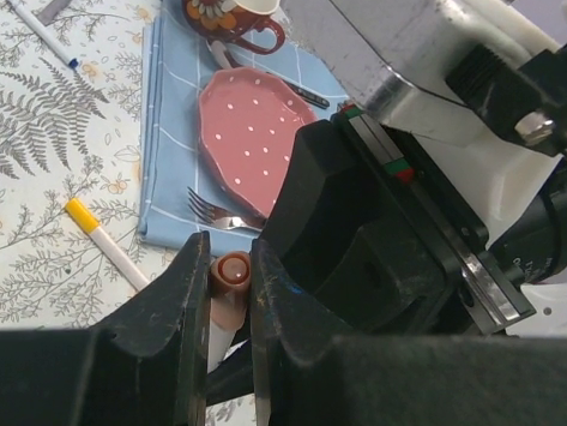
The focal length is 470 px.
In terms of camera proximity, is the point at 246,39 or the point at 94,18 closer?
the point at 94,18

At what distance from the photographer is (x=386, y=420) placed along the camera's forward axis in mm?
31

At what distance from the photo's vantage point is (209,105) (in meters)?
0.496

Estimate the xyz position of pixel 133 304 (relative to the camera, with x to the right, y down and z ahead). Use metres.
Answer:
(-0.029, 0.018, 0.090)

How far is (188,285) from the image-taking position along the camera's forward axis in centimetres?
10.2

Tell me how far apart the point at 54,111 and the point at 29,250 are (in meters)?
0.129

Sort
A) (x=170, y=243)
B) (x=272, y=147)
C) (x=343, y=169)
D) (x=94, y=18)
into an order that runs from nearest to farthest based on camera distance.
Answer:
(x=343, y=169), (x=170, y=243), (x=94, y=18), (x=272, y=147)

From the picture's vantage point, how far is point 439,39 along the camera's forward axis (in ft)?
0.262

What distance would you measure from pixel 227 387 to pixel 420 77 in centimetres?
14.0

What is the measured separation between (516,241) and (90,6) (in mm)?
461

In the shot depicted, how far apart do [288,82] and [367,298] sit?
1.709ft

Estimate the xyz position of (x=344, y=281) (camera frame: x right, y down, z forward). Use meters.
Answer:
(0.017, 0.019, 0.138)

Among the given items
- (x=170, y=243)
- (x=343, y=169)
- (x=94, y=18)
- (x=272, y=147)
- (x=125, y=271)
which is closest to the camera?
(x=343, y=169)

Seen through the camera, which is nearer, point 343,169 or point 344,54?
point 344,54

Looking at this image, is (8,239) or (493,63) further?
(8,239)

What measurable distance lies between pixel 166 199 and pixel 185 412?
14.30 inches

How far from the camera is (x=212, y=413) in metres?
0.389

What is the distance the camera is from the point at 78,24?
1.434 ft

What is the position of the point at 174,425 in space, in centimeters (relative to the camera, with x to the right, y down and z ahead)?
(-1.4, 2.8, 6.1)

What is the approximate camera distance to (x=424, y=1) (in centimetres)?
8.0

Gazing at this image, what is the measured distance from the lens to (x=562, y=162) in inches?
6.19

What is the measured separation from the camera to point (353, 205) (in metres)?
0.149

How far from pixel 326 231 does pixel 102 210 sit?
284mm
